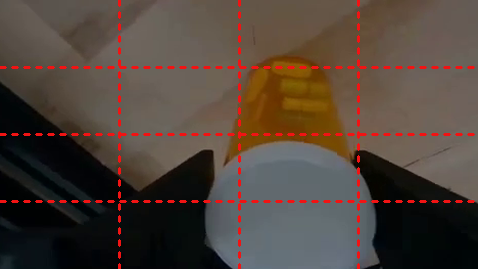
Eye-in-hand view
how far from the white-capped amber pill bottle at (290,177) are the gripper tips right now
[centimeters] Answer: 3.0
